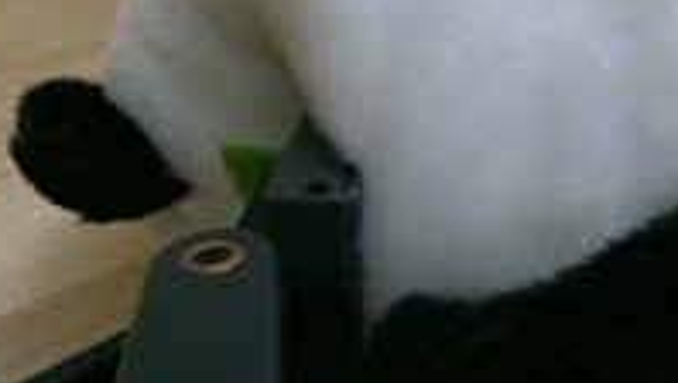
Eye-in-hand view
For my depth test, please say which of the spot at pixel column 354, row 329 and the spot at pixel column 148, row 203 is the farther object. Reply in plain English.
The spot at pixel column 148, row 203 is the more distant one.
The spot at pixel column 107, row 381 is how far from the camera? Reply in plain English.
The depth is 75mm.
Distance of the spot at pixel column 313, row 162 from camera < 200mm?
yes
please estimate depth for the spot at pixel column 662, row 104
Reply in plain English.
It's 76mm away.
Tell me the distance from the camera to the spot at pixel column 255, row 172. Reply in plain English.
Close to 129mm.
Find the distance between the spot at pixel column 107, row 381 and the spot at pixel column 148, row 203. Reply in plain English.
Straight line: 75mm.
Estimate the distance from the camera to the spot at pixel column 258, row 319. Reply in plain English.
66mm, roughly.
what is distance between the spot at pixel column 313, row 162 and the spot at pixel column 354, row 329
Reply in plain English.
roughly 19mm
